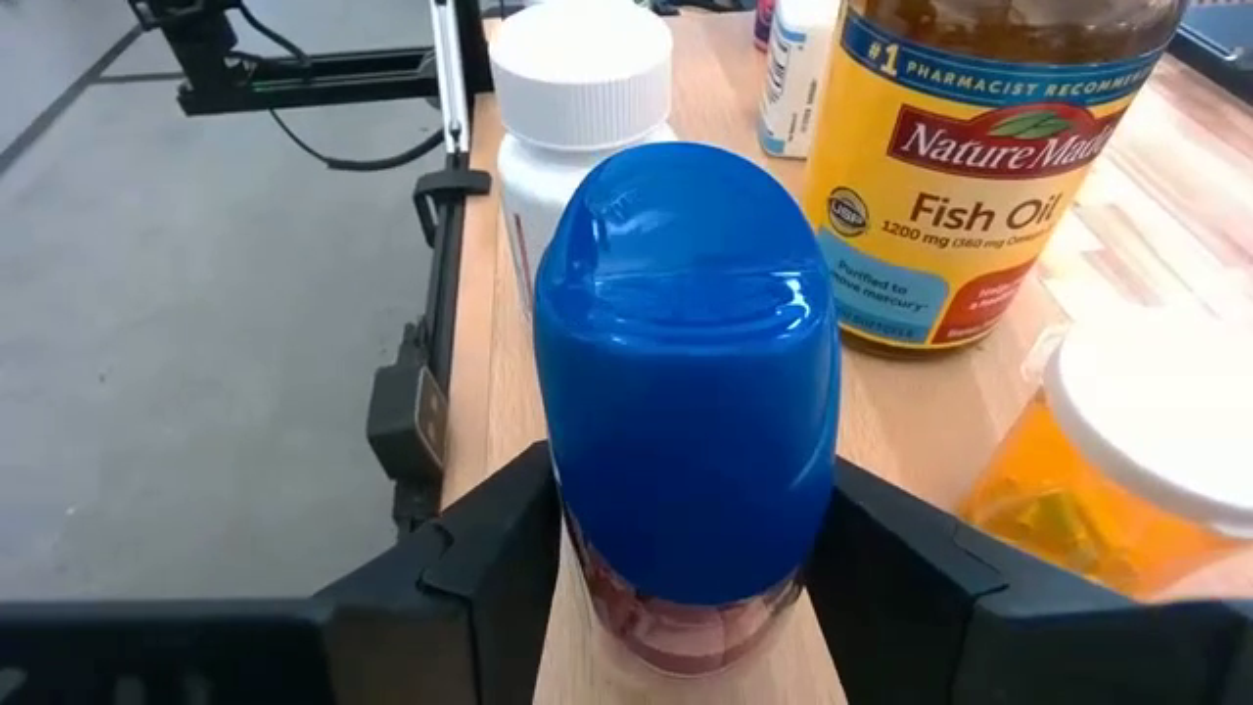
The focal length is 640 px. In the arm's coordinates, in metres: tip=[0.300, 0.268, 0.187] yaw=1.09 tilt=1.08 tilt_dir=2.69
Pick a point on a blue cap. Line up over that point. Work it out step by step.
Blue cap: at (690, 345)
Where the gripper would land: (683, 464)
Gap right in the picture ≈ -0.002 m
Gap up in the picture ≈ -0.013 m, after correcting for the viewing angle (in raw pixels, the point is above the landing spot)
Picture right, in the arm's axes = (cos(yaw), sin(yaw)) = (cos(1.09), sin(1.09)) = (0.462, 0.887)
Picture up, in the arm's axes = (-sin(yaw), cos(yaw)) = (-0.887, 0.462)
Move = gap right × picture right + gap up × picture up = -0.002 × (0.462, 0.887) + (-0.013) × (-0.887, 0.462) = (0.011, -0.008) m
New position = tip + move = (0.300, 0.268) + (0.011, -0.008) = (0.311, 0.260) m
Length of the move = √(0.011² + (-0.008)²) = 0.014 m
Lined up to begin with (within 0.02 m)? 0.014 < 0.02, so yes
